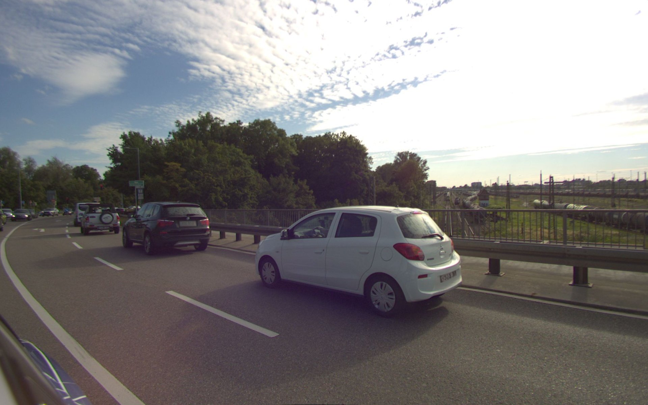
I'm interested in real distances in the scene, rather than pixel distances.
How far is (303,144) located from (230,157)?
1056 inches

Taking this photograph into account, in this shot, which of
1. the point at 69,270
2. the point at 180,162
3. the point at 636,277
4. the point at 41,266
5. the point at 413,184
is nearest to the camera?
the point at 636,277

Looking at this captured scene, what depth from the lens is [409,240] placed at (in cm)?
431

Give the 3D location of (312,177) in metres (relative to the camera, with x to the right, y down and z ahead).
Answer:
(-1.48, -4.96, 70.75)

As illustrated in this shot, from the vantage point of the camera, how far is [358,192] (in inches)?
2459

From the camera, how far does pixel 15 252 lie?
11908 mm

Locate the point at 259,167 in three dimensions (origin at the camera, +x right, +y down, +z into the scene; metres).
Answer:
(-12.40, -6.79, 69.46)

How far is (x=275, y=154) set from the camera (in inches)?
2317

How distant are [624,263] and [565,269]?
1498mm

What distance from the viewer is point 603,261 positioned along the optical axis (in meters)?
5.13

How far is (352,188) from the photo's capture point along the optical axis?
207ft

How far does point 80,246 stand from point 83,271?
269 inches

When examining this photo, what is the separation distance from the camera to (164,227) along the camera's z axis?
9.94 meters

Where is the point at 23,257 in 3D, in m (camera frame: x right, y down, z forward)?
(-9.35, 1.71, 10.64)

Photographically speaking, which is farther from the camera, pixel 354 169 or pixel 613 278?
pixel 354 169

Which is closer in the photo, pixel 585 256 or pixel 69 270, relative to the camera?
pixel 585 256

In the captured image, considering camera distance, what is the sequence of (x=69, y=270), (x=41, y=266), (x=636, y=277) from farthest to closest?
(x=41, y=266)
(x=69, y=270)
(x=636, y=277)

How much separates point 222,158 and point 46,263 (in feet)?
137

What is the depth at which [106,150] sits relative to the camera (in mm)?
55620

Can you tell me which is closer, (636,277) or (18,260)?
(636,277)

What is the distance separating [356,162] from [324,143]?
9.48m

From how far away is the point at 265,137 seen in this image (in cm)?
6123

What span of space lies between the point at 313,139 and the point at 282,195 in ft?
85.7
